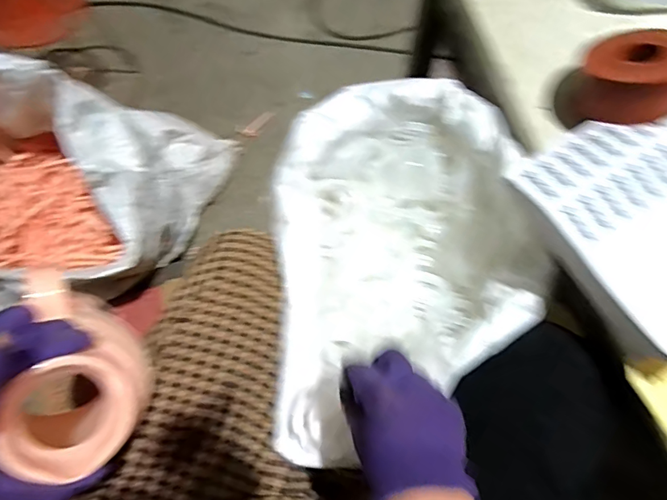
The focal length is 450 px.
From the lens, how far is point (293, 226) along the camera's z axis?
19.09 inches

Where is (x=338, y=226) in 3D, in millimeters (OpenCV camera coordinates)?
(6, -28, 542)

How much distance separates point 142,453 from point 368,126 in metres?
0.41

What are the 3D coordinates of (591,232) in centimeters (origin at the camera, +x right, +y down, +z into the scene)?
(22.0, -1.5, 38.7)

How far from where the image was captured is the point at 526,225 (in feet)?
1.60

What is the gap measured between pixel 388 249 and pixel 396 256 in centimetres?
1.3

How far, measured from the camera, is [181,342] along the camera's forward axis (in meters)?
0.42

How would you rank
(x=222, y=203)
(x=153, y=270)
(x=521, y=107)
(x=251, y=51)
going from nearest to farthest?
(x=521, y=107), (x=153, y=270), (x=222, y=203), (x=251, y=51)

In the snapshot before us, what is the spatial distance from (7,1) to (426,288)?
1256mm

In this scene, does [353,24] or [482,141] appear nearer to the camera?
[482,141]

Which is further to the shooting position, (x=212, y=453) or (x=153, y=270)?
(x=153, y=270)

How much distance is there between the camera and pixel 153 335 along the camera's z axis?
43.4cm

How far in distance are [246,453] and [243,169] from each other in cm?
78.8

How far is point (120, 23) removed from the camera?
1.16 meters

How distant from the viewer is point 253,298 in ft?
1.49

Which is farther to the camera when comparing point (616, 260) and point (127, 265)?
point (127, 265)

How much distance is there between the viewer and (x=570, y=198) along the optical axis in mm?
399

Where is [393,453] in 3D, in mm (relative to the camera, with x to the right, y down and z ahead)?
(42, 145, 321)

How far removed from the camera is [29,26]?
1.20 m

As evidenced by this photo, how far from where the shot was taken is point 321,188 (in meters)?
0.53

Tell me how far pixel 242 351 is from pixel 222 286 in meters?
0.07

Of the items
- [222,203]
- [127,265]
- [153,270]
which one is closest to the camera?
[127,265]

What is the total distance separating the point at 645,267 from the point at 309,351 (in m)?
0.32
